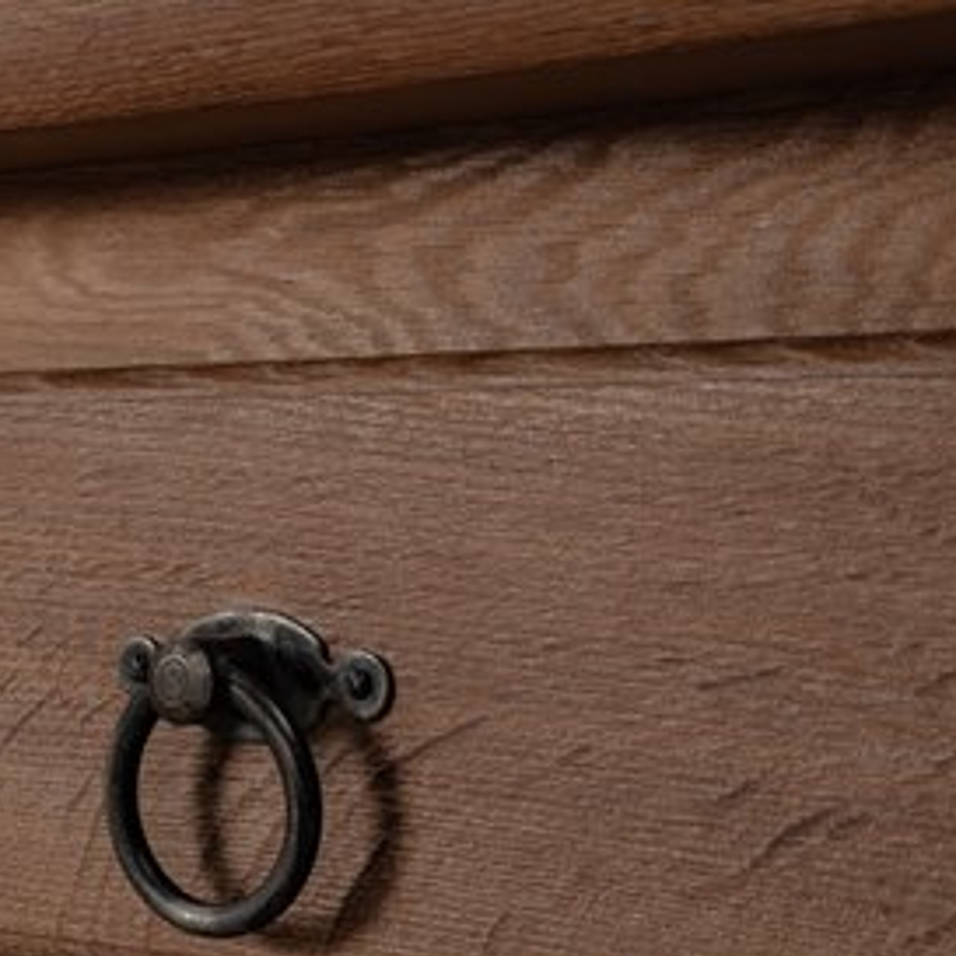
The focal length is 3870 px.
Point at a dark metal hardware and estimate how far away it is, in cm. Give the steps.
Pixel: (243, 709)
Edge pixels: (176, 926), (281, 614)
Apparent size = sqrt((281 - 176)^2 + (926 - 614)^2) = 329 px
Real size ≈ 6.4 cm
Depth = focal length * real size / apparent size = 3870 * 6.4 / 329 = 75.3 cm
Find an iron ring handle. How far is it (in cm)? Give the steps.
Pixel: (288, 842)
Edge pixels: (225, 670), (229, 936)
Apparent size = sqrt((229 - 225)^2 + (936 - 670)^2) = 266 px
Real size ≈ 5.1 cm
Depth = focal length * real size / apparent size = 3870 * 5.1 / 266 = 74.2 cm
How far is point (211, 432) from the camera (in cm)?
77.2
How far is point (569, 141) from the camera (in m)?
0.739
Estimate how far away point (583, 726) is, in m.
0.726
